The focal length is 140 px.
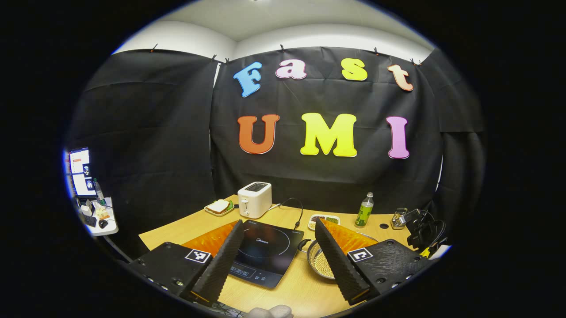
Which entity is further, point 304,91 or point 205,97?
point 205,97

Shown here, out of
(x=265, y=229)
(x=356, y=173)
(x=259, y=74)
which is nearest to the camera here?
(x=265, y=229)

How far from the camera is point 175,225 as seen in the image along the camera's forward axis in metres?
0.471

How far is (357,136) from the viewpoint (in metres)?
0.753

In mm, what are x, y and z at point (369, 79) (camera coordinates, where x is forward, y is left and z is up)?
(670, -602, 635)

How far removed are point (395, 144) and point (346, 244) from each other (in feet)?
2.905

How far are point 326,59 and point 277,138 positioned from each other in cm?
77.9

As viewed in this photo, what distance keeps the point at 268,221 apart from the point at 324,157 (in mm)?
525

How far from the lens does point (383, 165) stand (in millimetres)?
704

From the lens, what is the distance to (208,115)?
974mm

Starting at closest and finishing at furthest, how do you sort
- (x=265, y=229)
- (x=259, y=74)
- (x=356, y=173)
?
(x=265, y=229) → (x=356, y=173) → (x=259, y=74)

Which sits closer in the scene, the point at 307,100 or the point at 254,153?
the point at 307,100

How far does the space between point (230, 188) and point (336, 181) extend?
2.539 feet

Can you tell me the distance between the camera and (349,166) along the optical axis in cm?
77.8

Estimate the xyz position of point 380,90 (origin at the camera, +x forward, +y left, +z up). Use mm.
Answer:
(649, -655, 535)

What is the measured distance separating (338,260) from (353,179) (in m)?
0.810

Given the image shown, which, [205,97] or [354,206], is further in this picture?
[205,97]

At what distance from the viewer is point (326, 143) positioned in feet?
2.672

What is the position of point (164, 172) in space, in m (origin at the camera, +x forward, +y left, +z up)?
(0.716, 0.793, -0.089)

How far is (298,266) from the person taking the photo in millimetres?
335

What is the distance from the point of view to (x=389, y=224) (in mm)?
504

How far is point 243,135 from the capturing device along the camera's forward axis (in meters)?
0.969

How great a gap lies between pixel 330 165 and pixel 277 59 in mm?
985
